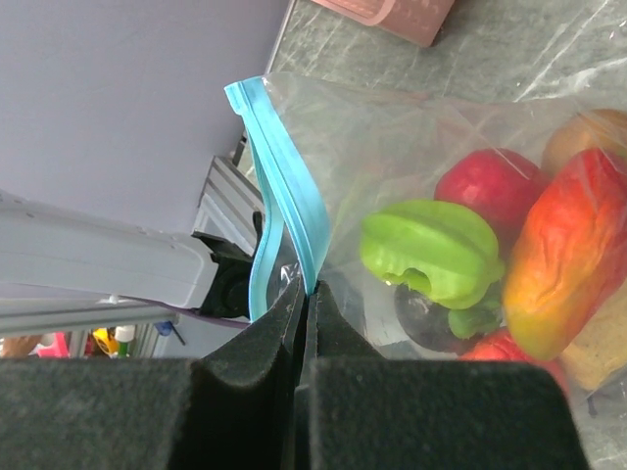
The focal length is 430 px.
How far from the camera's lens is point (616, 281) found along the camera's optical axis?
225 mm

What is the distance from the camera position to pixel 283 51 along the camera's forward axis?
578 mm

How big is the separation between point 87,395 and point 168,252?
0.351 m

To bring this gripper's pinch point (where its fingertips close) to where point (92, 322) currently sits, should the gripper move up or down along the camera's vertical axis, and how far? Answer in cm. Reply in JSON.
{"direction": "down", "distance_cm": 12.4}

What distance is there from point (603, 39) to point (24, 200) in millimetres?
435

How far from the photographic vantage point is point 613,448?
10.97 inches

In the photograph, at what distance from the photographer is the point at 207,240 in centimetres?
43.6

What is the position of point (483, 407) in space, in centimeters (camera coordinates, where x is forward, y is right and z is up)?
(3.0, 1.2, -1.3)

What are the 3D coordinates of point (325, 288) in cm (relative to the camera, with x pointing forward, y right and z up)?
(13.1, 0.4, -1.6)

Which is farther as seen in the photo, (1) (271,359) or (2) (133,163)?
(2) (133,163)

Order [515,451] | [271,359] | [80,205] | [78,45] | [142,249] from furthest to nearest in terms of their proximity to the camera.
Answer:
[80,205] > [78,45] > [142,249] > [271,359] > [515,451]

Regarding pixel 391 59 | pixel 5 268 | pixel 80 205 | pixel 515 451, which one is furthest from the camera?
pixel 80 205

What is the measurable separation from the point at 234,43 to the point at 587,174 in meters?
0.529

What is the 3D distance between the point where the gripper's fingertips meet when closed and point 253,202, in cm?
47.3

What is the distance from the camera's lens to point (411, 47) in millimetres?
418

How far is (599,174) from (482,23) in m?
0.205

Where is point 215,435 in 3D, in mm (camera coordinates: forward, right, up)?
(41, -9, -19)

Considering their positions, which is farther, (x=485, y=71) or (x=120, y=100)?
(x=120, y=100)

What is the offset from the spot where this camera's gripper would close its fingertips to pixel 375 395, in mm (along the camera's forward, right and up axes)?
(-118, 6, 6)

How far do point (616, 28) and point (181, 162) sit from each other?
0.573 meters

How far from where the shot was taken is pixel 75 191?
61.2 cm

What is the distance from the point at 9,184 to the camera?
562mm

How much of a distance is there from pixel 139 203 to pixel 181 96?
181mm

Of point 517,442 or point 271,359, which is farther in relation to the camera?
point 271,359

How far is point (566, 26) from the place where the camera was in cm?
31.2

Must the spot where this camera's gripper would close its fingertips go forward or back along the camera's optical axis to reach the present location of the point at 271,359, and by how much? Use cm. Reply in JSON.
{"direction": "back", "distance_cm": 7.3}

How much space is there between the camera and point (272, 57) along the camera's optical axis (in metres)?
0.635
